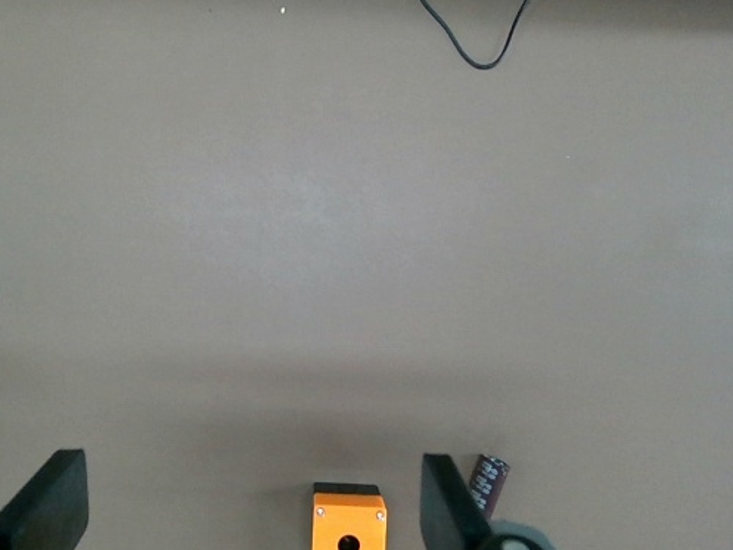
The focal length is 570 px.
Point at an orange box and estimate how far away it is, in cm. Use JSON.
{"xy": [350, 515], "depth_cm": 55.9}
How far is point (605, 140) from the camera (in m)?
0.62
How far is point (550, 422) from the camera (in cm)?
61.8
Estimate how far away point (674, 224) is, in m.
0.62
